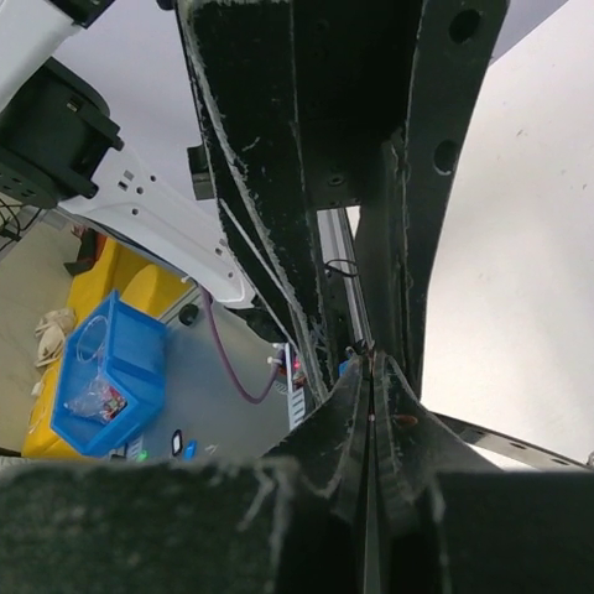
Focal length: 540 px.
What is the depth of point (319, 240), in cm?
15.0
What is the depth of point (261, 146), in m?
0.127
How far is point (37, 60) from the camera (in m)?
0.312
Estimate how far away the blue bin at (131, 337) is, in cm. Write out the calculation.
Actual size ≈ 24.2 cm
Edge pixels: (61, 435), (158, 322)
Apparent size = √((158 - 61)² + (435 - 322)²) = 149 px
Distance = focal length · actual size / apparent size = 540 · 24.2 / 149 = 87.7 cm
